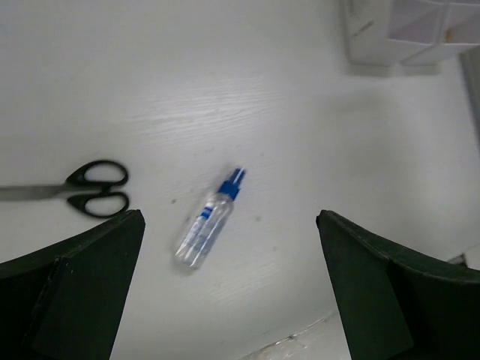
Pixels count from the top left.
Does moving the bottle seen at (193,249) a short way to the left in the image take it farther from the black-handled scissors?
no

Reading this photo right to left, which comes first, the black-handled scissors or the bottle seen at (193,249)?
the bottle

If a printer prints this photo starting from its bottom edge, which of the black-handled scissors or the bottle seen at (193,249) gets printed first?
the bottle

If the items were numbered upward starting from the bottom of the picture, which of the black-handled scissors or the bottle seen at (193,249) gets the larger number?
the black-handled scissors

